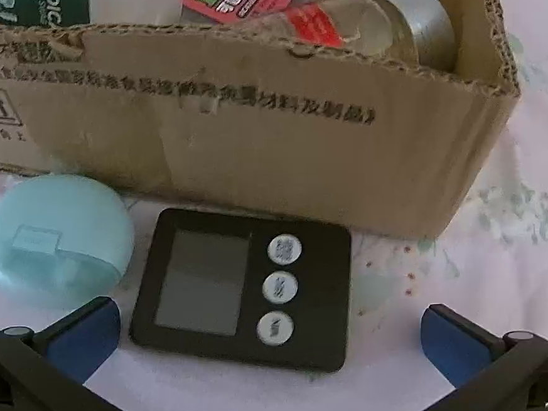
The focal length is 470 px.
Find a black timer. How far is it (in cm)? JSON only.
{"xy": [237, 288], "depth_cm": 14.9}
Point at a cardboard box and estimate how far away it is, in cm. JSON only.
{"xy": [220, 115], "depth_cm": 12.7}
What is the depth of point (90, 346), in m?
0.112
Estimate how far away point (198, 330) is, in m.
0.141
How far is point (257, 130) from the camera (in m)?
0.129
